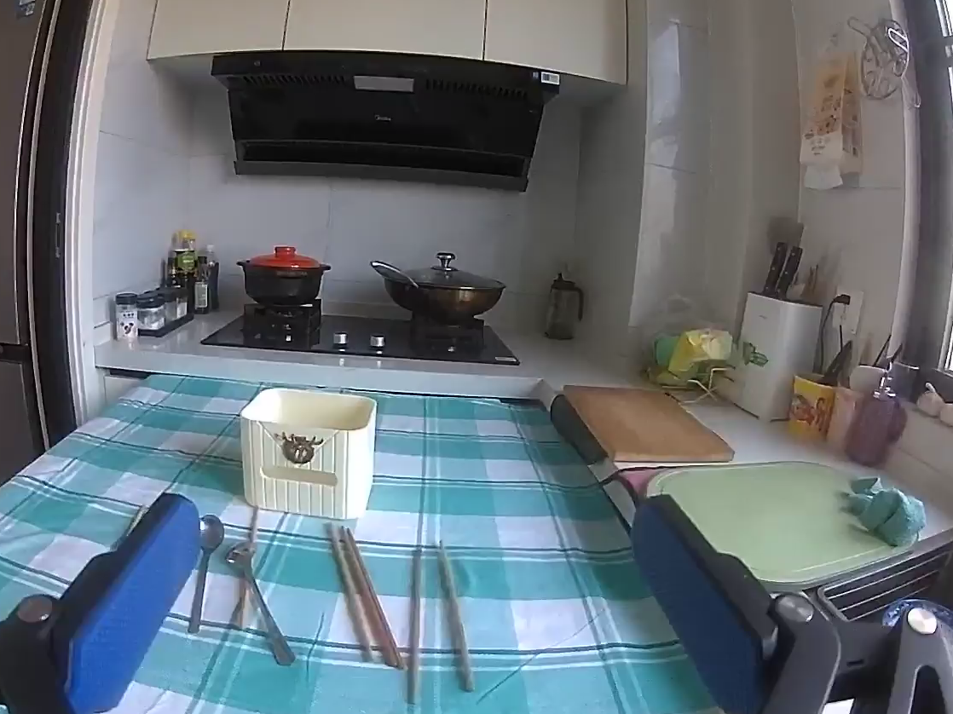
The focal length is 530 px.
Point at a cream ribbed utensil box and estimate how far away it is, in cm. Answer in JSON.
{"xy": [307, 446], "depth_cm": 60.7}
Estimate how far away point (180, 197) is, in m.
1.500
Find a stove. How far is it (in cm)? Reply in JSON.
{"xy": [264, 326], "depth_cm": 130.8}
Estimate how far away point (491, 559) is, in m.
0.565
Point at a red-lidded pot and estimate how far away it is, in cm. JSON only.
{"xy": [284, 277], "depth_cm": 129.4}
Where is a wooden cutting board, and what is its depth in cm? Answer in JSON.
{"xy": [638, 427], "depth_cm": 79.0}
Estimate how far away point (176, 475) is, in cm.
68.4
